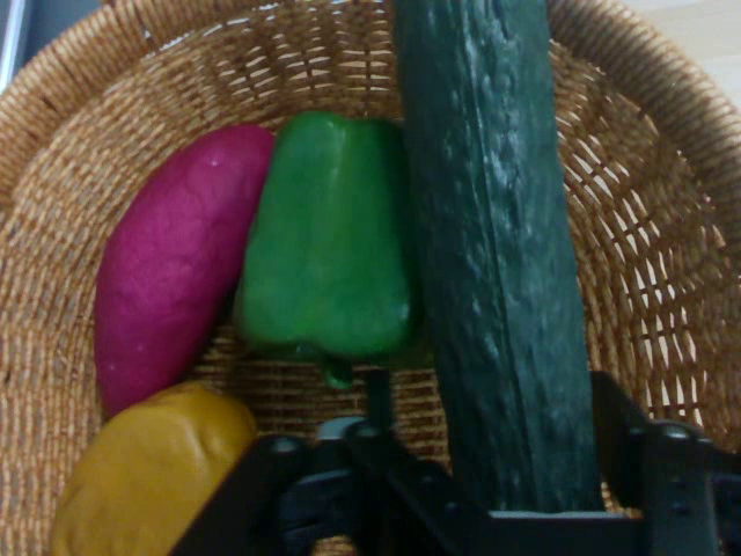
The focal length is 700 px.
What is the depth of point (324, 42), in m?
0.249
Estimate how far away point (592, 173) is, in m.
0.230
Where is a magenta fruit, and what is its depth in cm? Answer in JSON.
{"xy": [174, 266], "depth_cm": 23.9}
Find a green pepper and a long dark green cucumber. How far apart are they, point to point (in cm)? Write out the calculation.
Green pepper: at (330, 244), depth ≈ 20.9 cm
Long dark green cucumber: at (499, 232), depth ≈ 16.7 cm
Gap in the image plane ≈ 4.3 cm
Depth gap = 20.9 - 16.7 = 4.2 cm
Total distance = √(gap in the image plane² + depth gap²) = √(4.3² + 4.2²) = 6.0 cm
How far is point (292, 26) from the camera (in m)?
0.244
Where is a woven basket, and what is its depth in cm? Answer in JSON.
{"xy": [647, 232], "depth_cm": 22.0}
